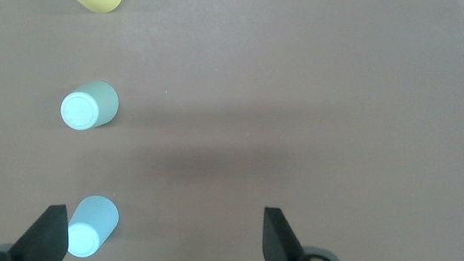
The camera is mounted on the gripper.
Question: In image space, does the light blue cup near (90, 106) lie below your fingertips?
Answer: no

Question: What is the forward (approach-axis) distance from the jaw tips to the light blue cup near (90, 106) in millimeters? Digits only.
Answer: 319

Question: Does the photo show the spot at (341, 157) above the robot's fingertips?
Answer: yes

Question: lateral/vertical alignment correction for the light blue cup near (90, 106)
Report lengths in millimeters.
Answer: left: 131, up: 6

